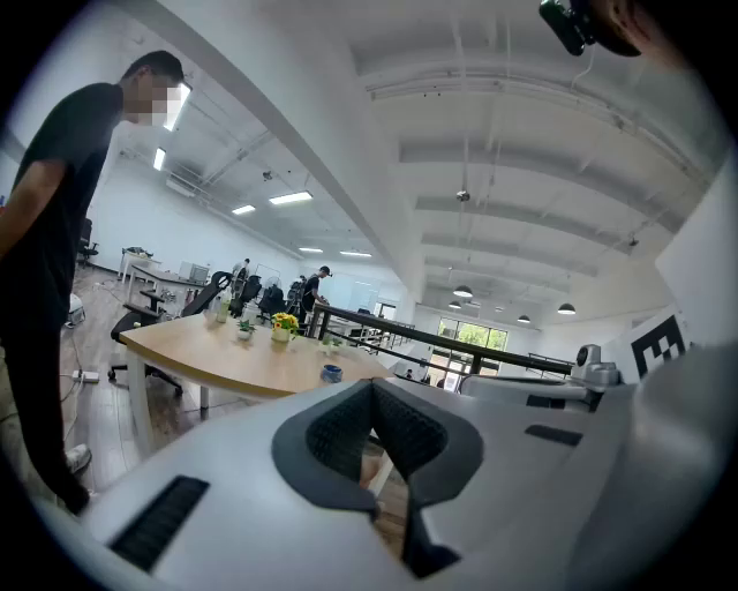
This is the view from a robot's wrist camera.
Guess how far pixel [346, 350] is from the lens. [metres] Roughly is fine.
About 1.21 m.
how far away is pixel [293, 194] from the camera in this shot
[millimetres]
Close to 2860 mm.
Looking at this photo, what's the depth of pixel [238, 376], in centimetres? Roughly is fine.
Depth: 44 cm.
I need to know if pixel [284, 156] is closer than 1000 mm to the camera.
no
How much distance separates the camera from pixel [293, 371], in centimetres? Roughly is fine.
Its depth is about 63 cm.
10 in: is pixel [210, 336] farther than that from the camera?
yes
